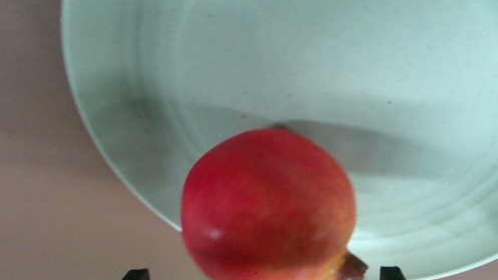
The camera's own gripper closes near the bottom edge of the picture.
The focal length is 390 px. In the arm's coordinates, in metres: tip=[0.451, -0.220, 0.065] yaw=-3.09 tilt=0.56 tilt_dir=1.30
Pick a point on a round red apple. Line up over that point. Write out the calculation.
Round red apple: pixel (269, 218)
Where the gripper would land: (268, 269)
Offset right in the picture ~ -0.002 m
Offset up in the picture ~ 0.019 m
Picture right, in the arm's axes = (cos(yaw), sin(yaw)) = (cos(-3.09), sin(-3.09)) = (-0.999, -0.052)
Picture up, in the arm's axes = (-sin(yaw), cos(yaw)) = (0.052, -0.999)
Move = offset right * picture right + offset up * picture up = -0.002 * (-0.999, -0.052) + 0.019 * (0.052, -0.999) = (0.003, -0.019) m
New position = tip + move = (0.451, -0.220) + (0.003, -0.019) = (0.454, -0.239) m
Length of the move = sqrt(0.003**2 + (-0.019)**2) = 0.019 m
Lined up to begin with (within 0.02 m)? 0.019 < 0.02, so yes
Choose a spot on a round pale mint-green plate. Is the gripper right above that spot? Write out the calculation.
Round pale mint-green plate: pixel (471, 93)
Where the gripper would land: (268, 269)
Offset right in the picture ~ 0.077 m
Offset up in the picture ~ 0.061 m
Picture right, in the arm's axes = (cos(yaw), sin(yaw)) = (cos(-3.09), sin(-3.09)) = (-0.999, -0.052)
Picture up, in the arm's axes = (-sin(yaw), cos(yaw)) = (0.052, -0.999)
Move = offset right * picture right + offset up * picture up = 0.077 * (-0.999, -0.052) + 0.061 * (0.052, -0.999) = (-0.074, -0.065) m
New position = tip + move = (0.451, -0.220) + (-0.074, -0.065) = (0.377, -0.285) m
Length of the move = sqrt((-0.074)**2 + (-0.065)**2) = 0.098 m
Lined up (within 0.02 m)? 0.098 >= 0.02, so no
